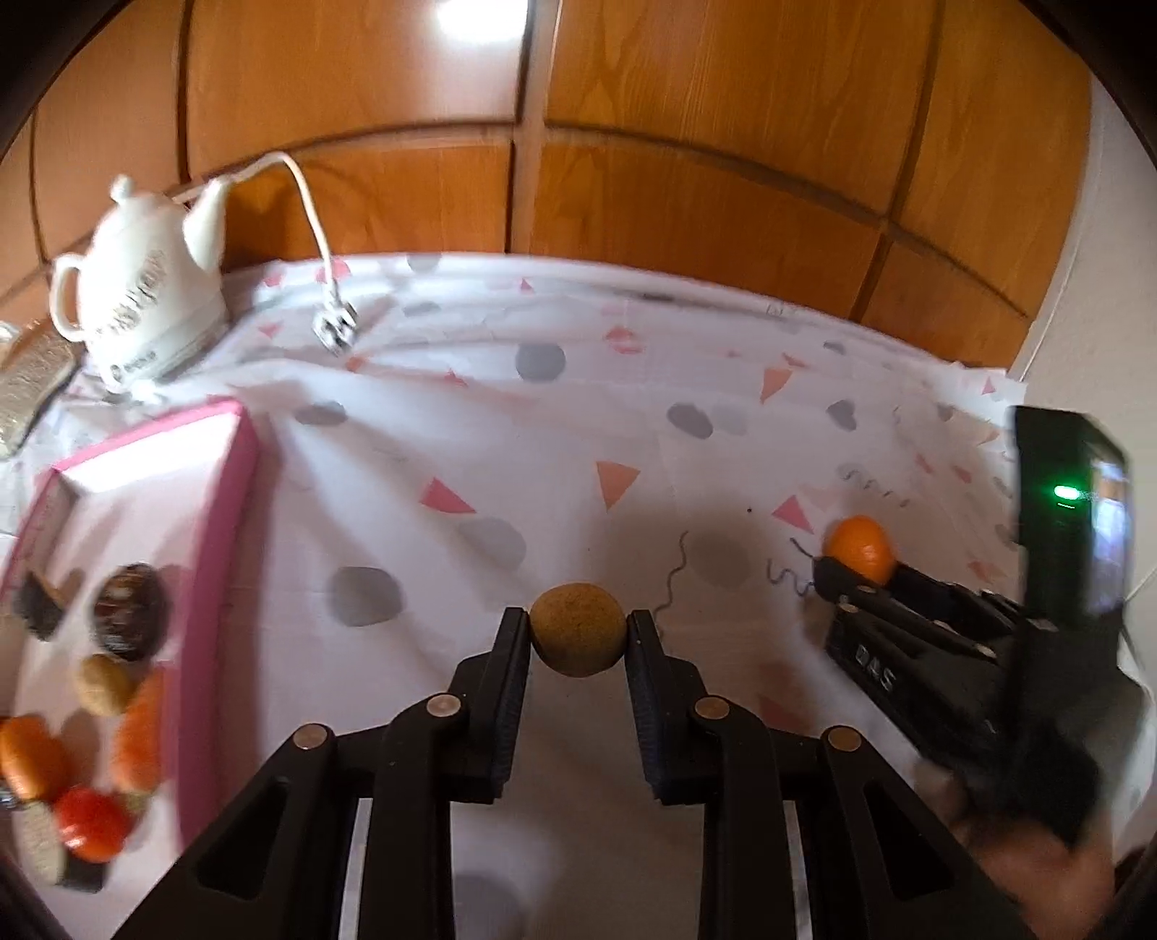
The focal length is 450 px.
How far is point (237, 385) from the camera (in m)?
0.214
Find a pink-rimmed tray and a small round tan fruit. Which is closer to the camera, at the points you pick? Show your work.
Pink-rimmed tray: pixel (218, 565), depth ≈ 13.1 cm
Small round tan fruit: pixel (577, 631), depth ≈ 10.6 cm
Depths: 10.6 < 13.1
Closer to the camera: small round tan fruit
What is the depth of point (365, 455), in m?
0.197
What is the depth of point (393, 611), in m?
0.150
